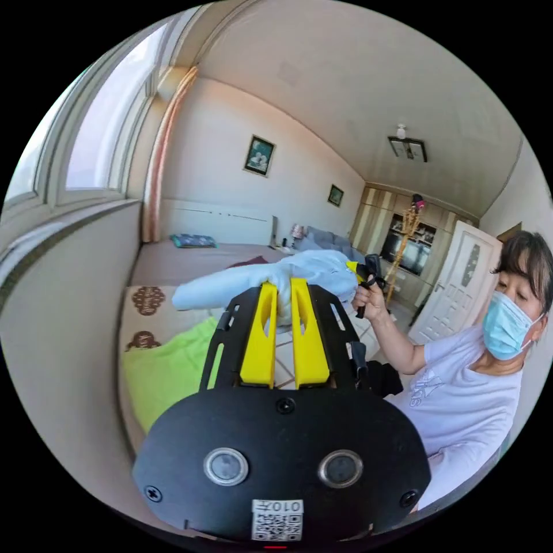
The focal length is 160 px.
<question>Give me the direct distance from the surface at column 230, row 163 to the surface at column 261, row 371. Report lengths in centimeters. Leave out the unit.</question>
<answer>213.1</answer>
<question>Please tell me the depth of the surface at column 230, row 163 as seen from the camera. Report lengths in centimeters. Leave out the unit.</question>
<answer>155.0</answer>
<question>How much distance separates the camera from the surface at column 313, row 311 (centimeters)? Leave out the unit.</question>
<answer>9.4</answer>
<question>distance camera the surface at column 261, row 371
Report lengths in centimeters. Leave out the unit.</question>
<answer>6.4</answer>
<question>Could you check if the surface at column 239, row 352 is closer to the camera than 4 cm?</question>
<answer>no</answer>
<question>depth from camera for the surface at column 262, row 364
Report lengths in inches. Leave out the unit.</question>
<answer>2.6</answer>
